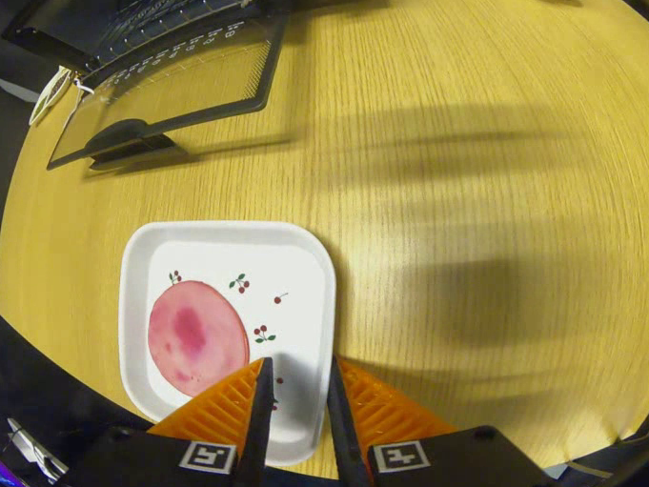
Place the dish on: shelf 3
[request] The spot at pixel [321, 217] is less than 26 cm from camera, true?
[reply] yes
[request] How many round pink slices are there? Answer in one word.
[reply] One
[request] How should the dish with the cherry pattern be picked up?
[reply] Grip it by the rim and keep it level so nothing slides off.
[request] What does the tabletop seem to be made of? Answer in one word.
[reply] Wood
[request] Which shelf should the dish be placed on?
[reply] The dish should be placed on shelf 3.
